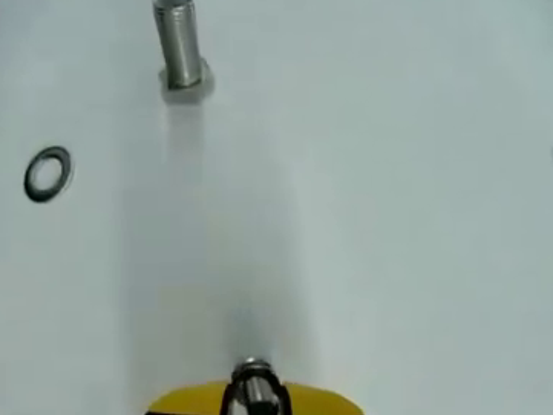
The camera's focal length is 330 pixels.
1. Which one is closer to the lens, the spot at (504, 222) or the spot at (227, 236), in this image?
The spot at (227, 236).
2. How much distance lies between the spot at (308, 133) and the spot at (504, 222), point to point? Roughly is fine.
~15cm.
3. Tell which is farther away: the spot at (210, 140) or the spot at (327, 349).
The spot at (210, 140).
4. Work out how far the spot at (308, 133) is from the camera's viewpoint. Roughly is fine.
~18cm.
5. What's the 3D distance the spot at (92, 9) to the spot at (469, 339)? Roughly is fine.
~36cm.
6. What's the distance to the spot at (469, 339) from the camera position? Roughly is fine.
~15cm.
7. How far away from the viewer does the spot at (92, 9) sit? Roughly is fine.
~21cm.
